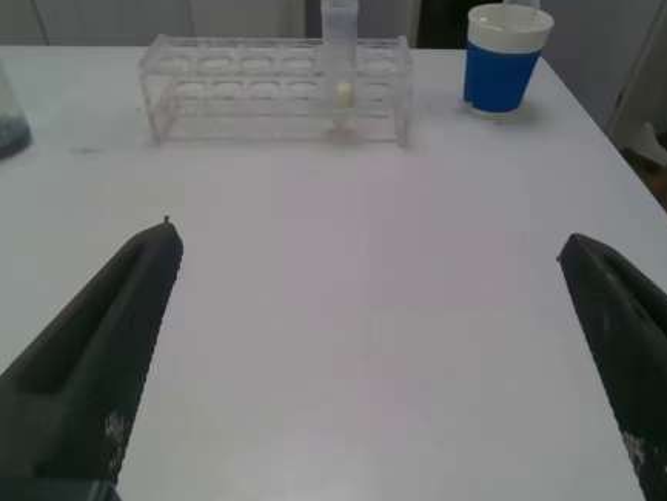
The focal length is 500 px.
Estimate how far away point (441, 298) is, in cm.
33.0
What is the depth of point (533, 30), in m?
0.446
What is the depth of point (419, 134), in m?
0.484
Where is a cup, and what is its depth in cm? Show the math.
Pixel: (509, 25)
Edge pixels: (467, 58), (535, 63)
Span in the image = sqrt((535 - 467)^2 + (63 - 58)^2) = 68 px
Real span: about 6.3 cm
Distance from the camera = focal length * real span / span in the image = 500 * 6.3 / 68 = 46.3 cm
